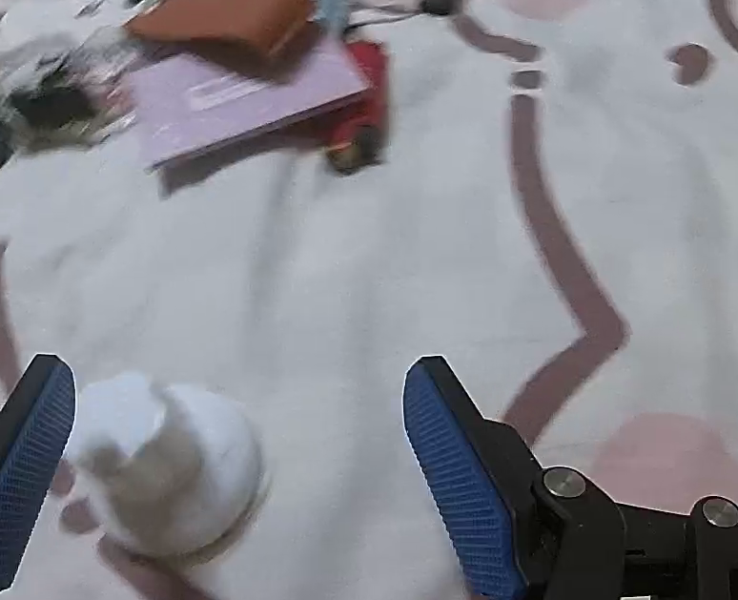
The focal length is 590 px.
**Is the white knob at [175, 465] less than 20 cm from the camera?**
Yes.

